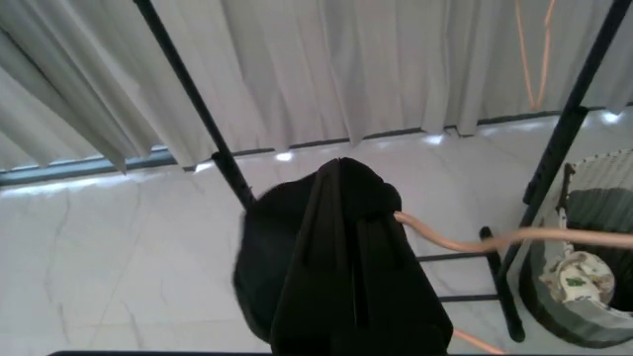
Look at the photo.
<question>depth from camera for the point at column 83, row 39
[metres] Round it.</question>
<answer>1.31 metres, roughly.</answer>
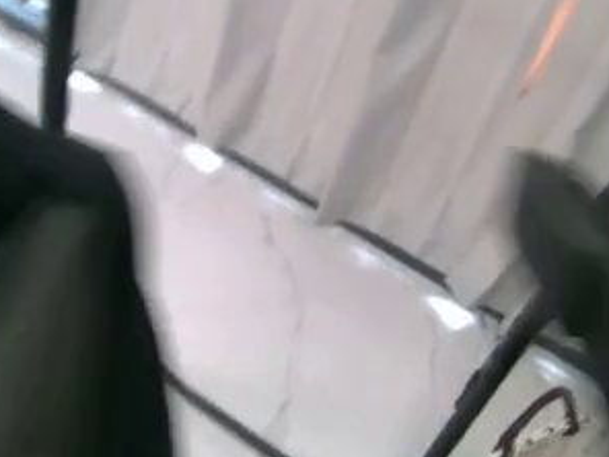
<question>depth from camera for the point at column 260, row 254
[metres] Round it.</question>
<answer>1.64 metres, roughly.</answer>
